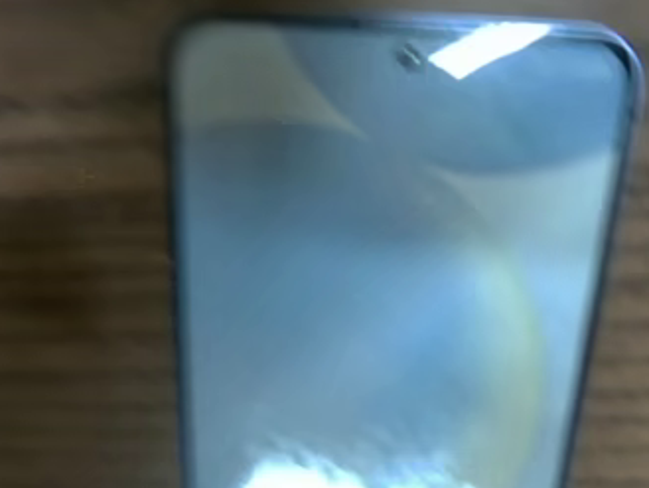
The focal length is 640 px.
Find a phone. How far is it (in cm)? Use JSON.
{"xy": [399, 147], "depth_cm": 11.0}
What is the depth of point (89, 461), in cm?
13.0
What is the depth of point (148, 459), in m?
0.130
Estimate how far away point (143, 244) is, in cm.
11.5
